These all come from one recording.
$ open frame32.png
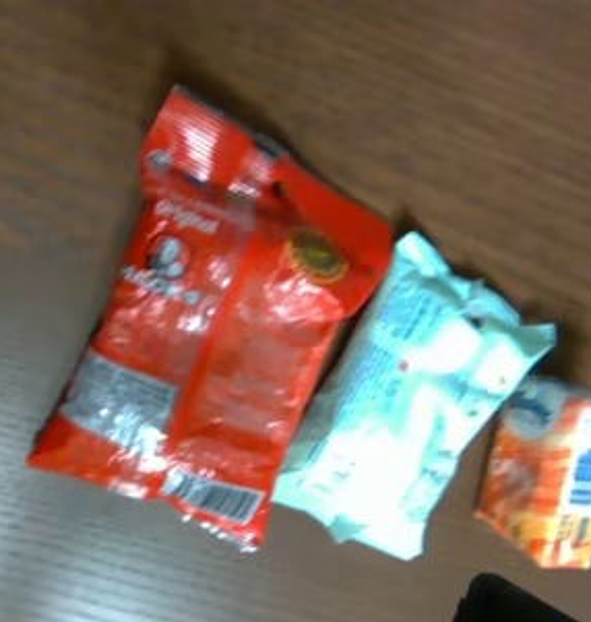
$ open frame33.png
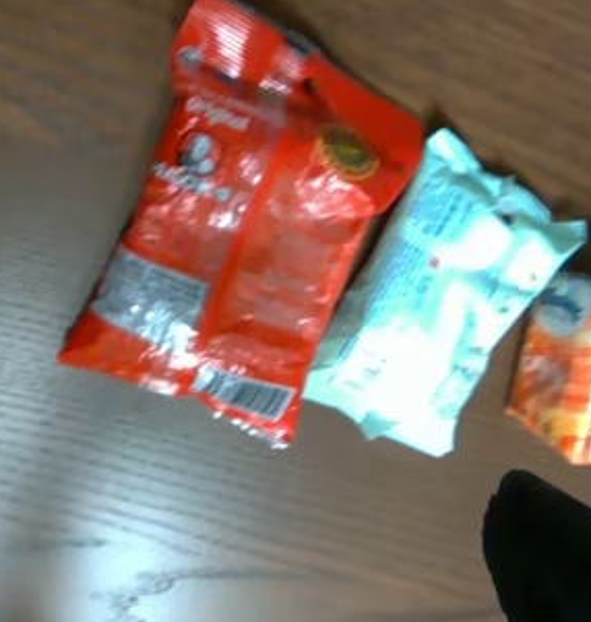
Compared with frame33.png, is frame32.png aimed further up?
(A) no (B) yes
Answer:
(B)
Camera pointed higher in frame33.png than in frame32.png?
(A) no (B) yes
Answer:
(A)
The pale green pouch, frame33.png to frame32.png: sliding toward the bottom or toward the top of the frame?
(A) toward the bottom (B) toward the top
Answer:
(A)
